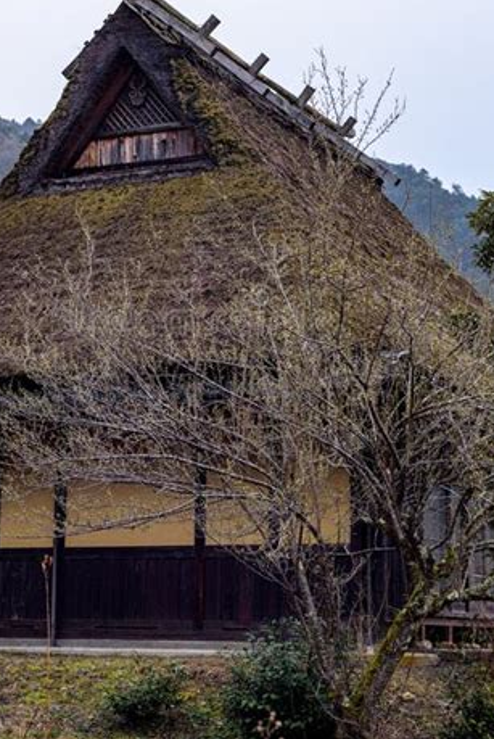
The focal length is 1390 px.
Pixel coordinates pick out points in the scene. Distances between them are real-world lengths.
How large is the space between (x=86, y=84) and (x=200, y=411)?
885cm

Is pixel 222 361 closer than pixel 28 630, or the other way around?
pixel 222 361

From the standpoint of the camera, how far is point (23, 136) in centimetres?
6058

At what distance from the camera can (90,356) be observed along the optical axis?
516 inches

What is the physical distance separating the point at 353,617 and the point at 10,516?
4.79 meters

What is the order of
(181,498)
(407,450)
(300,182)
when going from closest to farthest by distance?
(407,450), (181,498), (300,182)

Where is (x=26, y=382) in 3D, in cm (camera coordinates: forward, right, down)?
(1488, -236, 14)

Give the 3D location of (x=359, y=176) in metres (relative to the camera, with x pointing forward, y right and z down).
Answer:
(19.48, 1.58, -2.71)

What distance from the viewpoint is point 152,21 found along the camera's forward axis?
760 inches

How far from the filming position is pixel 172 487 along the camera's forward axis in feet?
37.8

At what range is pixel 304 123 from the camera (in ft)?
65.4

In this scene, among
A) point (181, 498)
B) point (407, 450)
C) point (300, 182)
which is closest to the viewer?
point (407, 450)

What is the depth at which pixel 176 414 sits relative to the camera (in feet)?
36.7

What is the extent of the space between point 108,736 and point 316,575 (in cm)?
213

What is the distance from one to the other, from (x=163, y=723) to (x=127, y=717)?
299 mm

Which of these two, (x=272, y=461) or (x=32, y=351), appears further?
(x=32, y=351)

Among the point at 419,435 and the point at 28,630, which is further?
the point at 28,630

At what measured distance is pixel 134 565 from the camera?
15.0 m

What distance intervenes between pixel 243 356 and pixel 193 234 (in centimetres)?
530

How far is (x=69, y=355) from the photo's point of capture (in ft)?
43.8

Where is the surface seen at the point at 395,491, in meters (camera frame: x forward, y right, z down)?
(10.36, 1.09, 0.90)

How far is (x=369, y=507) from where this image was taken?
12458 mm

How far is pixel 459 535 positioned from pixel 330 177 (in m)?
3.04
